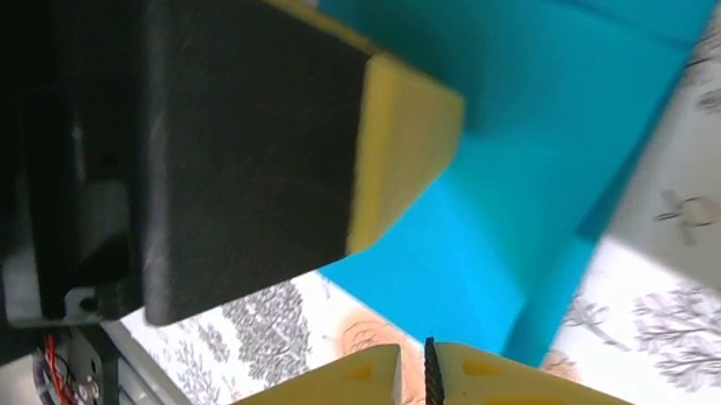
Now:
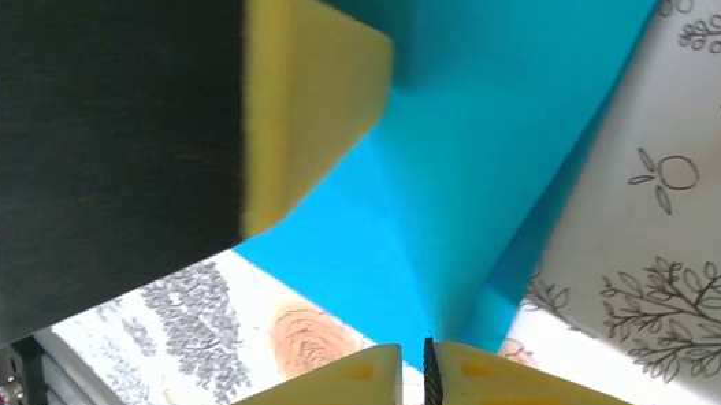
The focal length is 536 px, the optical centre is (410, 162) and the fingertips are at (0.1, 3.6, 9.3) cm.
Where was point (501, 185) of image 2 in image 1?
[550, 218]
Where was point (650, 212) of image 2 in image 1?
[675, 244]
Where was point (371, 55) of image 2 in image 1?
[448, 113]
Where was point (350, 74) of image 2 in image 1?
[431, 127]
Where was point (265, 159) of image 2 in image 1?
[368, 194]
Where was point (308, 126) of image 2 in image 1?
[399, 169]
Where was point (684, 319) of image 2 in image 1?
[704, 336]
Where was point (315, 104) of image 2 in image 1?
[405, 152]
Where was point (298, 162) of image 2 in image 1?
[389, 197]
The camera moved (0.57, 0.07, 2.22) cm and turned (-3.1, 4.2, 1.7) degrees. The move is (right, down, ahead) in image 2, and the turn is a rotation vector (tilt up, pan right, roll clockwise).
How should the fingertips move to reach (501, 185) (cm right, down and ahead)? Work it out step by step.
Match in image 1: (550, 218)
Lens distortion: small
Corrected for the turn = (550, 218) rotated by (3.1, -4.2, -1.7) degrees = (509, 185)
Shift in x = 509 - 501 = 8 px, too small to triangulate
Depth ≈ 10.0 cm
Right of the camera = (x - centre x) · depth / focal length = (501 - 410) · 10.0 / 536 = 1.7 cm
Down from the camera = (y - centre y) · depth / focal length = (185 - 162) · 10.0 / 536 = 0.4 cm
Offset = (right, down, depth) - fingertips = (1.7, 0.4, 10.0) - (0.1, 3.6, 9.3) = (1.6, -3.2, 0.7) cm
Would closing now pinch that exact spot? no
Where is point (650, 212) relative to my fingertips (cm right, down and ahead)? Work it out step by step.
Match in image 1: (675, 244)
Lens distortion: small
Corrected for the turn = (675, 244) rotated by (3.1, -4.2, -1.7) degrees = (628, 205)
Shift in x = 628 - 650 = -22 px
Pixels from centre = 628 - 410 = 218 px
Depth = (focal length · move right - pixels from centre · move ahead) / shift = (536 · 0.57 - 218 · 2.22) / (-22) = (305.52 - 483.96) / (-22) = -178.44 / (-22) = 8.1 cm
Right of the camera = (x - centre x) · depth / focal length = (650 - 410) · 8.1 / 536 = 3.6 cm
Down from the camera = (y - centre y) · depth / focal length = (212 - 162) · 8.1 / 536 = 0.8 cm
Offset = (right, down, depth) - fingertips = (3.6, 0.8, 8.1) - (0.1, 3.6, 9.3) = (3.5, -2.8, -1.2) cm
Would closing now pinch that exact spot? no
